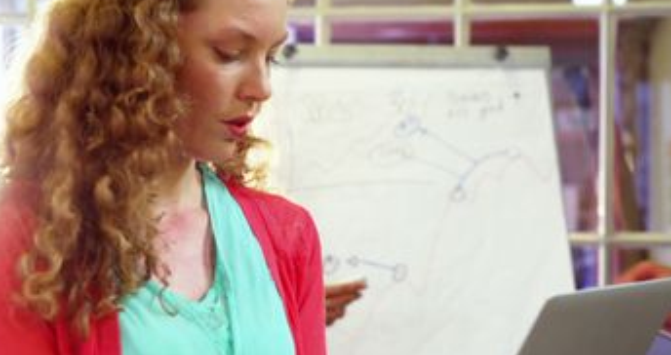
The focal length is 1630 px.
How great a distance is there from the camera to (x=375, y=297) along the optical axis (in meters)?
2.90

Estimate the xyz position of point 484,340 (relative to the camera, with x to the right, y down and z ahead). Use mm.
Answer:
(264, 288, 2865)

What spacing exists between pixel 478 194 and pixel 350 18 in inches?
24.2

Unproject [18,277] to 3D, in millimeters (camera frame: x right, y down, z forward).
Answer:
(-292, 93, 1496)

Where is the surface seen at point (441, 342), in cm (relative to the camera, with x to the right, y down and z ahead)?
(19, 29, 287)

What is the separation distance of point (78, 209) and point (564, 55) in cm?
188

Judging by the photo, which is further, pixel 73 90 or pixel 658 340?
pixel 658 340

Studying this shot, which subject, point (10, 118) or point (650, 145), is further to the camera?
point (650, 145)

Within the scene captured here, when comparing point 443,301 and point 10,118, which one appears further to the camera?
point 443,301

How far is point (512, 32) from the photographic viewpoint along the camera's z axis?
10.9 ft

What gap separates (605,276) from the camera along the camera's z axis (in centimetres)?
326

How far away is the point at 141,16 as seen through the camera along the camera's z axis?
1566 mm

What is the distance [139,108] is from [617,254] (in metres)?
1.87

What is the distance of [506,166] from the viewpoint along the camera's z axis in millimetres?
2950

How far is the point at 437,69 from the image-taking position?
3041mm

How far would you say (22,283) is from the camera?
1491mm

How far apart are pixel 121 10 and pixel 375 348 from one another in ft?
4.60

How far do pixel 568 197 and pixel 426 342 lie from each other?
1.88 feet

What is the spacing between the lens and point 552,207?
9.59 feet

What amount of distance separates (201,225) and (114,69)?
200 millimetres

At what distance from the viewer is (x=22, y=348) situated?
1.49 m
